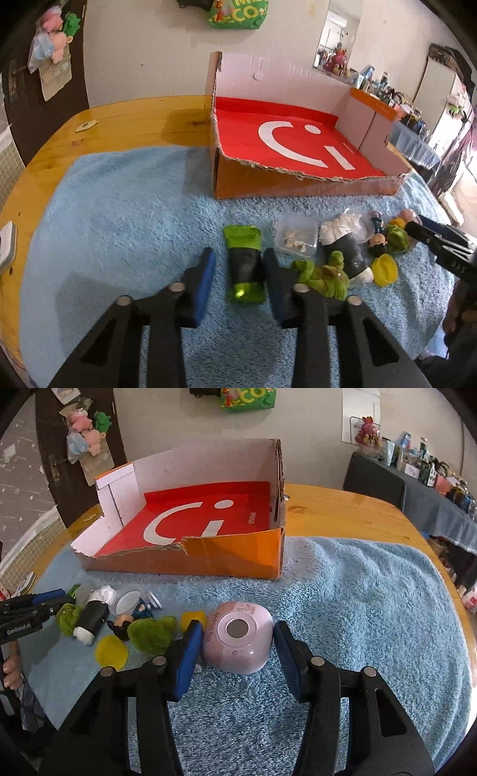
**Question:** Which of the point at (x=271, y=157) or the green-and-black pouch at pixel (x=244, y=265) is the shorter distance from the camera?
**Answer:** green-and-black pouch at pixel (x=244, y=265)

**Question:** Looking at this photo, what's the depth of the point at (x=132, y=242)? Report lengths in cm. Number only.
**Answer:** 12.6

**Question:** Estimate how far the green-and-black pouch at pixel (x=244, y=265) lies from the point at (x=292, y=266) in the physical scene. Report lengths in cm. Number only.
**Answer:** 3.5

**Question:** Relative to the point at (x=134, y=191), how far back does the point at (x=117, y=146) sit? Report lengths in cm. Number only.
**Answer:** 5.5

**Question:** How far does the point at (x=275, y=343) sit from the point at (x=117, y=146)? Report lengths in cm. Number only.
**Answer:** 29.4

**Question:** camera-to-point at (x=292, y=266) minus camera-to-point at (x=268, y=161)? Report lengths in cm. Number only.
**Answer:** -8.6

